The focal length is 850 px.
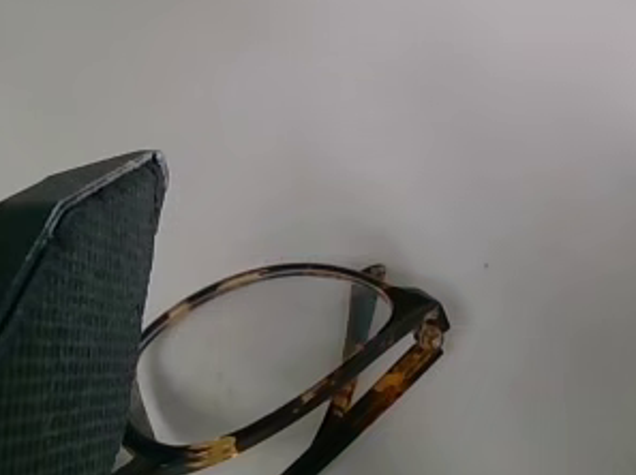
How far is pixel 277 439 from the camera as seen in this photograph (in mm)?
167

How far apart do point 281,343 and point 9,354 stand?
0.112 m

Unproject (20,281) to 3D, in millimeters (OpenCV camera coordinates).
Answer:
(-23, 3, 69)

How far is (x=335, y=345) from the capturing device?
0.176 m

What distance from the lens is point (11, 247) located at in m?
0.072

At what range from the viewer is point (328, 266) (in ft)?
0.604

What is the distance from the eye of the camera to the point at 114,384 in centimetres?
8.7

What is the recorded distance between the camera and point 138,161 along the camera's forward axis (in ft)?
0.323

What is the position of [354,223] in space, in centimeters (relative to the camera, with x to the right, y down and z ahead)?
(0.8, -0.3, 18.9)

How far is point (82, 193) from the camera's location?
3.18 inches

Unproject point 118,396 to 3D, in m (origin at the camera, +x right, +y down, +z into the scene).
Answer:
(-0.020, 0.016, 0.088)

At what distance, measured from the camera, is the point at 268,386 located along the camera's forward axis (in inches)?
6.81

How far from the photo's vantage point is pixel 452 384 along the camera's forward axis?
0.171 meters
